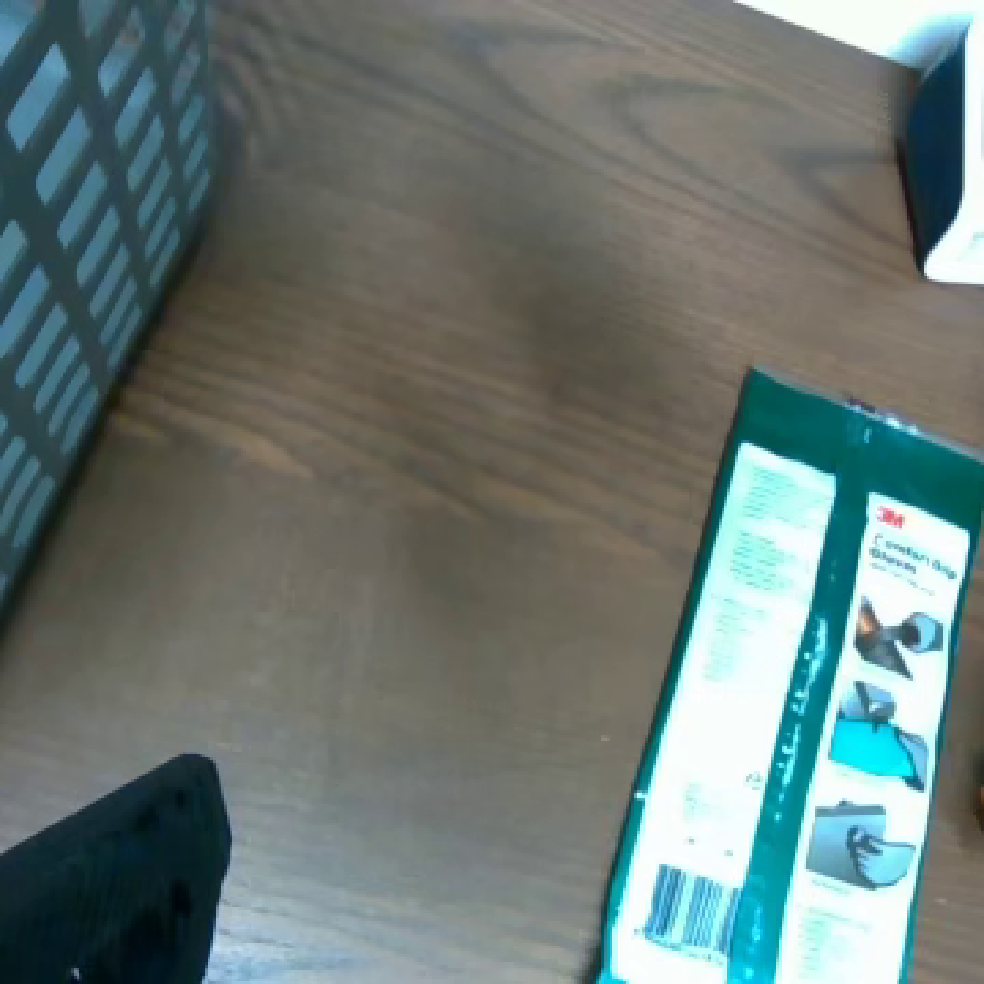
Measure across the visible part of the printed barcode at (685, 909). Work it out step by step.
Actual size ≈ 3.4 cm
Opposite edges: (651, 901), (730, 921)
Apparent size = √((730 − 651)² + (921 − 901)²) = 81 px
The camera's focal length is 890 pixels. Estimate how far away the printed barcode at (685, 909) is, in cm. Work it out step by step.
Distance from the camera = focal length × actual size ÷ apparent size = 890 × 3.4 ÷ 81 = 37.4 cm
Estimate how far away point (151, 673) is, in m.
0.351
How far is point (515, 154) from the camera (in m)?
0.463
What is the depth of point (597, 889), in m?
0.368
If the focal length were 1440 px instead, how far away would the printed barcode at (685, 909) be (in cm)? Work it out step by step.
Distance from the camera = focal length × actual size ÷ apparent size = 1440 × 3.4 ÷ 81 = 60.4 cm
